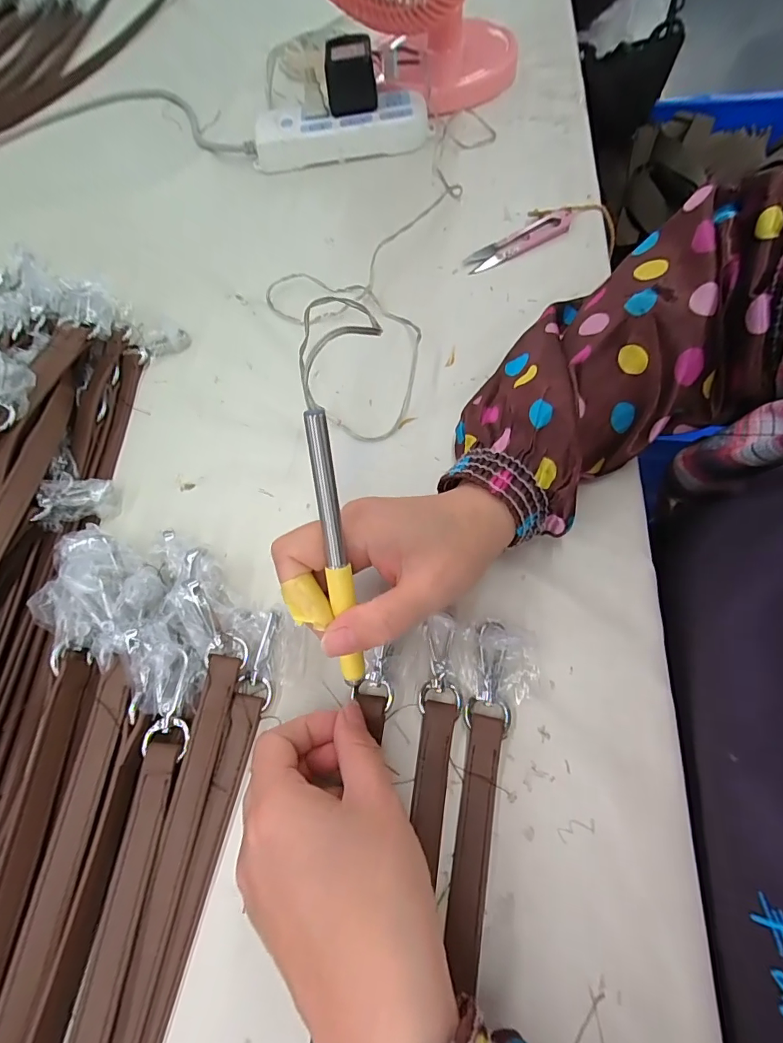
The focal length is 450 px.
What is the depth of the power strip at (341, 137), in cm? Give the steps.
Endpoints: (255, 143), (428, 117)
True span ≈ 19.3 cm
Span in pixels = √((428 − 255)² + (143 − 117)²) = 175 px
Depth = focal length × true span ÷ span in pixels = 450 × 19.3 ÷ 175 = 49.6 cm
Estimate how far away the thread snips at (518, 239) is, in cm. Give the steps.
Endpoints: (464, 268), (572, 214)
True span ≈ 10.5 cm
Span in pixels = √((572 − 464)² + (268 − 214)²) = 121 px
Depth = focal length × true span ÷ span in pixels = 450 × 10.5 ÷ 121 = 39.0 cm
